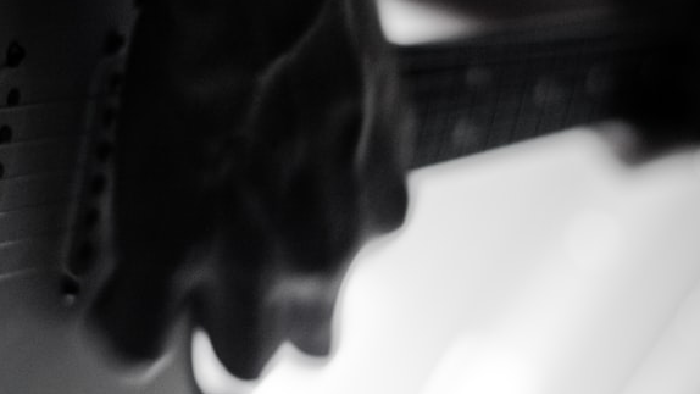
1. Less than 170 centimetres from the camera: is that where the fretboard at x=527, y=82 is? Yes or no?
Yes
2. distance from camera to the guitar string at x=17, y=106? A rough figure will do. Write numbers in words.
Forty-eight centimetres
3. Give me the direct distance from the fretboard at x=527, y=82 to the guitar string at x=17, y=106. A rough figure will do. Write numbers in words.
Thirty centimetres
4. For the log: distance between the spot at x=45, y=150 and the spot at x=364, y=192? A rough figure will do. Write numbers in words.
Thirteen centimetres
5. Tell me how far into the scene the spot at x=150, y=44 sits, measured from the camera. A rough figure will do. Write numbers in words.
Fifty-one centimetres
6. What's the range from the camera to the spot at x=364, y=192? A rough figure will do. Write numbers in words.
Fifty-five centimetres
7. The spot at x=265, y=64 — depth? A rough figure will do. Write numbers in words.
Fifty-two centimetres
